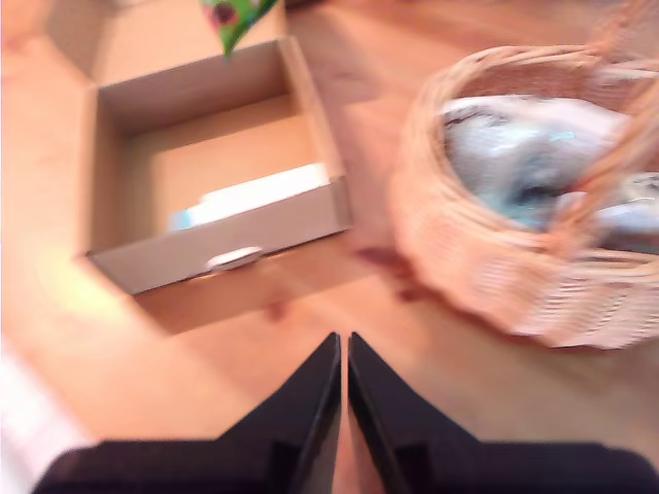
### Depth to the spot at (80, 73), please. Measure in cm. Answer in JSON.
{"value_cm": 46.0}

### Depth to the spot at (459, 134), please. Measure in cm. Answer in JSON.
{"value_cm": 30.3}

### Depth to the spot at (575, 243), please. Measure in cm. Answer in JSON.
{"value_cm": 21.2}

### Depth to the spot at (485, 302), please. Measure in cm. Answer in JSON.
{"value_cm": 30.3}

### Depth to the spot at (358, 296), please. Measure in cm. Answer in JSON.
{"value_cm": 37.0}

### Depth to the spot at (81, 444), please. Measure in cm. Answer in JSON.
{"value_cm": 32.8}

